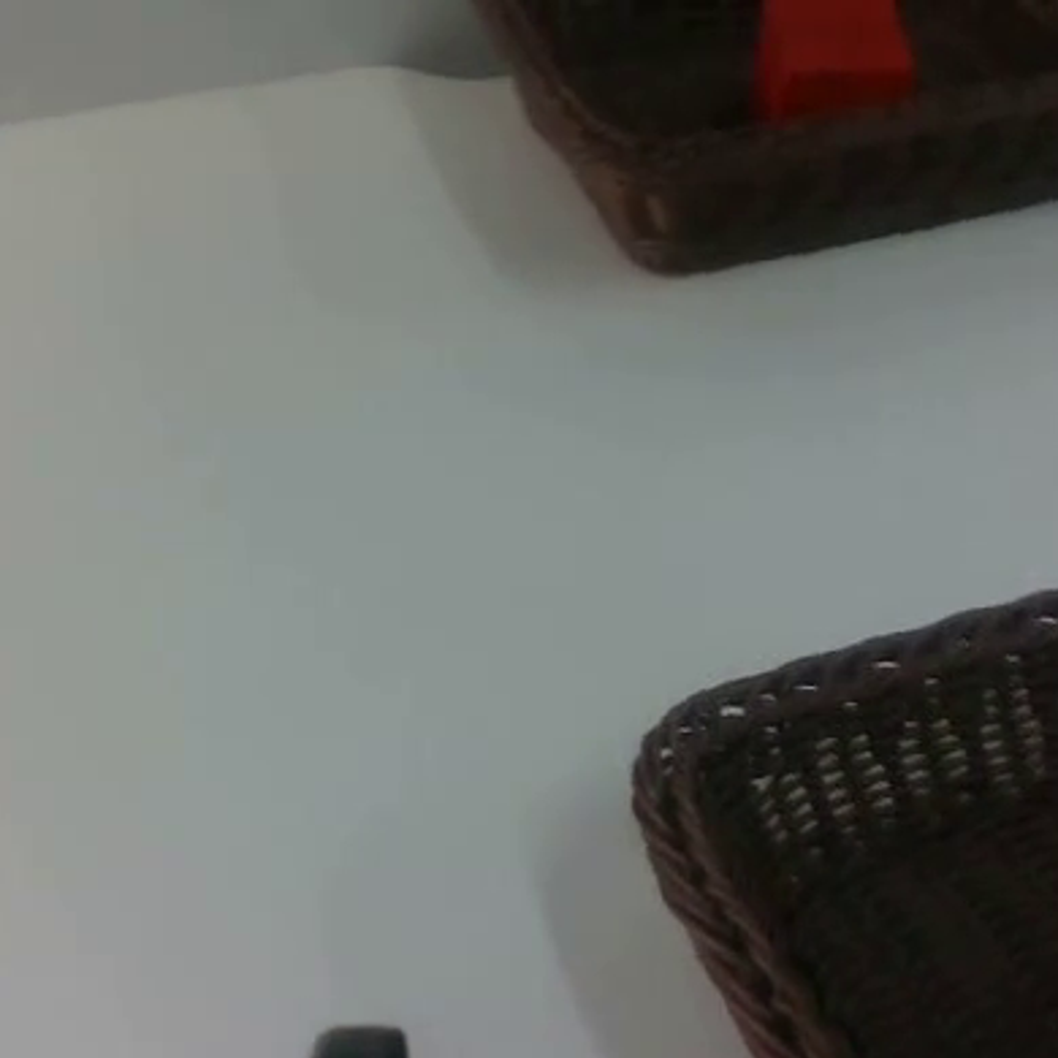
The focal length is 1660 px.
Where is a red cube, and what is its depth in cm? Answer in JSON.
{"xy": [834, 58], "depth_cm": 62.3}
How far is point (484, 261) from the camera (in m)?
0.661
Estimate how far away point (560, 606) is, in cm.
54.0
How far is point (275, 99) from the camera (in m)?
0.742
